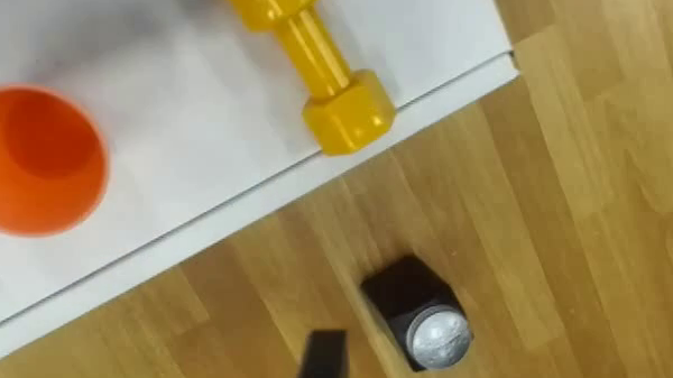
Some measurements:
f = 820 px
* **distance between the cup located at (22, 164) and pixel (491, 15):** 16.6 centimeters.
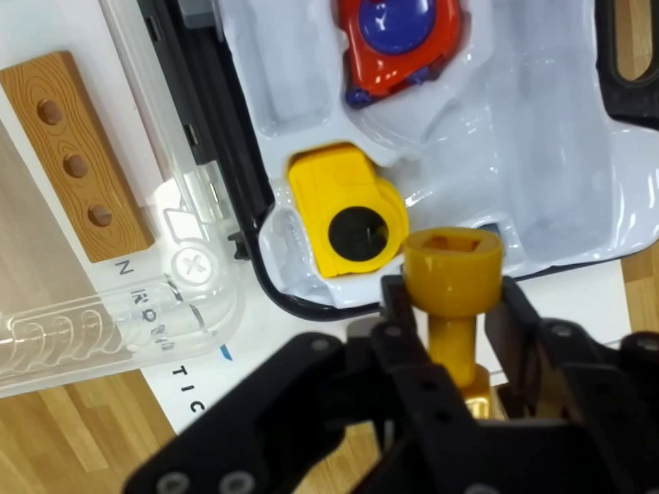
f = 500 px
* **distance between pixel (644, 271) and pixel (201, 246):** 37.0 centimeters.
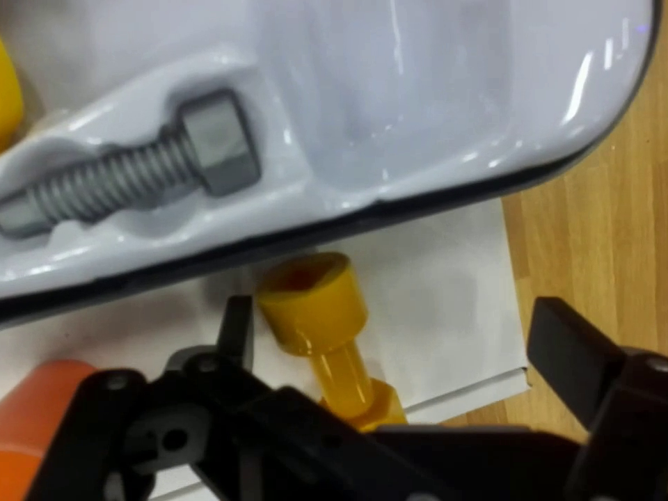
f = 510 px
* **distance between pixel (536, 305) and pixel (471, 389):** 4.4 centimeters.
